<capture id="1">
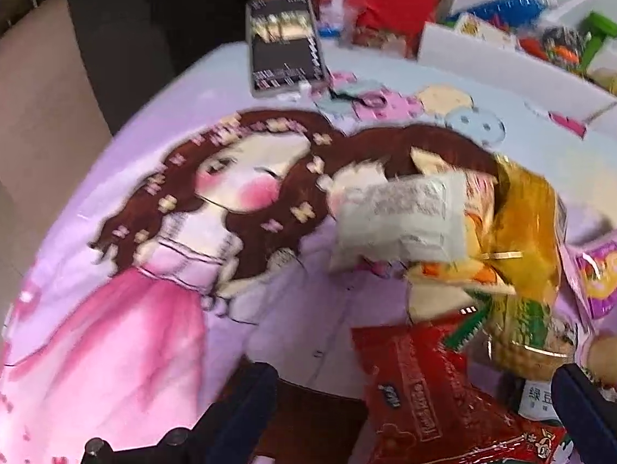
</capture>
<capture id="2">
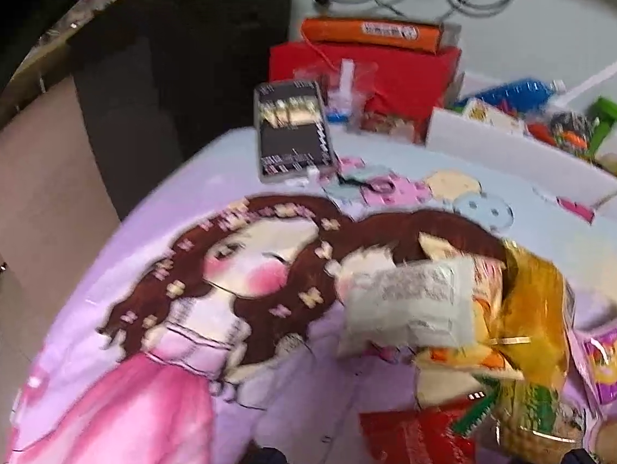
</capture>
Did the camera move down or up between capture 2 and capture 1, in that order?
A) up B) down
B
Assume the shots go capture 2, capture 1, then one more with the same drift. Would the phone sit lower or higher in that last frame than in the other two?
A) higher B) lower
A
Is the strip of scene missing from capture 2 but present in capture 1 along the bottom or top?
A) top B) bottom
B
